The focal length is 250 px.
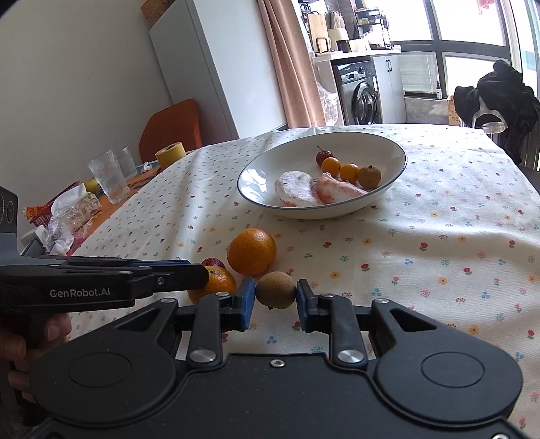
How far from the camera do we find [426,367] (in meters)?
0.045

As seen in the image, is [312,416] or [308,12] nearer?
[312,416]

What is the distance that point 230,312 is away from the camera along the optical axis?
0.094 metres

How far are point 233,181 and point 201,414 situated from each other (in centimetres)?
38.0

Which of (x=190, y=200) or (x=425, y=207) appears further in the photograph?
(x=190, y=200)

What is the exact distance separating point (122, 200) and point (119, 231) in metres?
0.198

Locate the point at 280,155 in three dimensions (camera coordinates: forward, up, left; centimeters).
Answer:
(35.7, 9.9, -0.5)

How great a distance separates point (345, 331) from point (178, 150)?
0.636 m

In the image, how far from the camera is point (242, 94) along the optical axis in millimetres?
1024

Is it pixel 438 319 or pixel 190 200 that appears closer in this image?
pixel 438 319

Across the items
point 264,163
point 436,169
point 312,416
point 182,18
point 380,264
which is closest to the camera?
point 312,416

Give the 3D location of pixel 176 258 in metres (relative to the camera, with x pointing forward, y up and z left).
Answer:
(0.251, -0.037, 0.107)

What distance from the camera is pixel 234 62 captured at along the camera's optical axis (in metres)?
0.942

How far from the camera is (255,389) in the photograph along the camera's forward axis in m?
0.046

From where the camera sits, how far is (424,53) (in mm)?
1799

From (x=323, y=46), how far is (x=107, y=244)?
1.746m

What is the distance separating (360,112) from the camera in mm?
1653

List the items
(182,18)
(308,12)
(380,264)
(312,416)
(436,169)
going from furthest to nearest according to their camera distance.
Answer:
(308,12) > (182,18) > (436,169) > (380,264) > (312,416)

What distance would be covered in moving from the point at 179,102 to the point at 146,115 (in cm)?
23.7

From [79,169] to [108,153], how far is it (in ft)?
2.751

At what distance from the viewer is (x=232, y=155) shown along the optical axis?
52.2 centimetres

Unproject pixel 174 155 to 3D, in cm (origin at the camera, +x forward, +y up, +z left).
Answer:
(59.2, 17.2, 26.2)

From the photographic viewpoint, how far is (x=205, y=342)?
61mm
